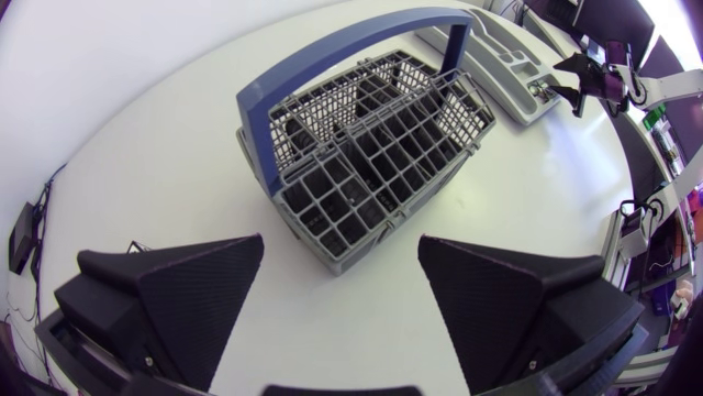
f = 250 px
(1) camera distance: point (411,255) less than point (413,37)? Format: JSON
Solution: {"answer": true}
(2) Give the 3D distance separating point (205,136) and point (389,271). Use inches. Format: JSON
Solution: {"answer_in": 13.2}
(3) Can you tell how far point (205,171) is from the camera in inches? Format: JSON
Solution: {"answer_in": 12.9}
